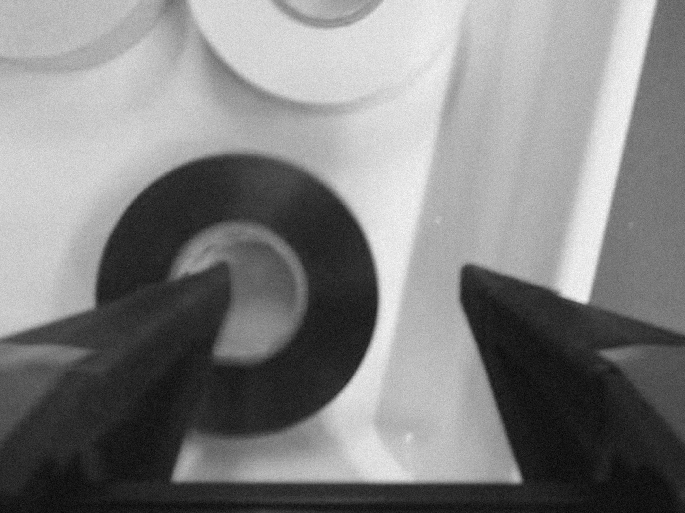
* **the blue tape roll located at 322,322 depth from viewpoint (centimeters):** 18
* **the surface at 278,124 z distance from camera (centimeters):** 20
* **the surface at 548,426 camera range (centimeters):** 13
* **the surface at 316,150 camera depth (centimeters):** 20
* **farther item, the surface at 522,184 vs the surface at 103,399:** surface at 522,184
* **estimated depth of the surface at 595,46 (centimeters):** 16
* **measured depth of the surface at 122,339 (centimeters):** 11
